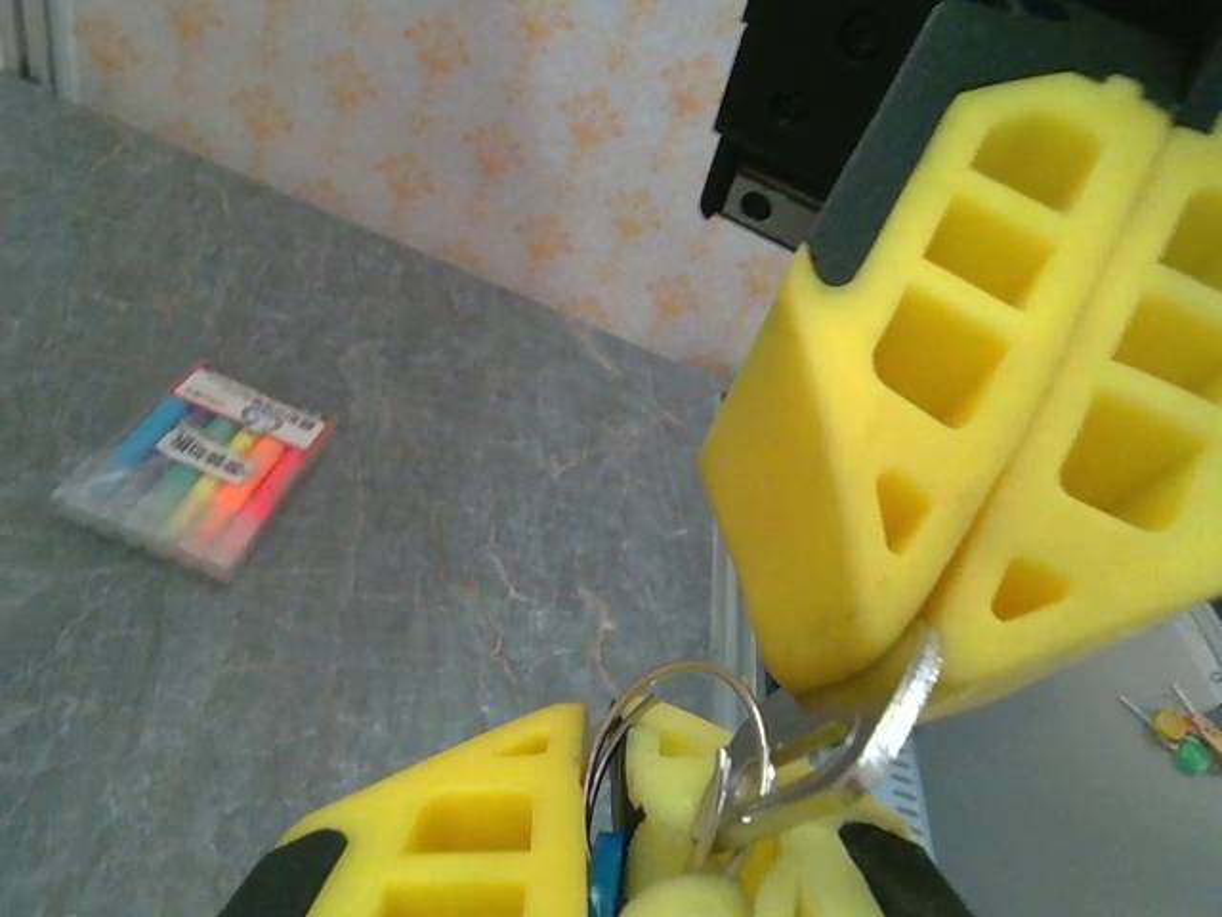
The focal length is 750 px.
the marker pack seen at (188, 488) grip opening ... 9 cm
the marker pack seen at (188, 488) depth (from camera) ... 41 cm
